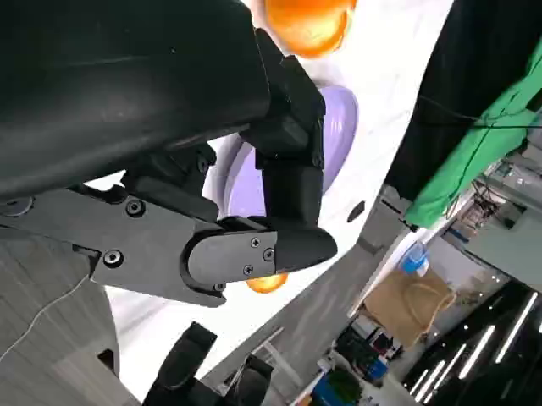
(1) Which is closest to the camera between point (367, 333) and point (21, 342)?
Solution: Point (21, 342).
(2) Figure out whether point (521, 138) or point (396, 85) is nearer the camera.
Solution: Point (396, 85).
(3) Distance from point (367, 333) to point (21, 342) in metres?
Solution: 4.86 meters.
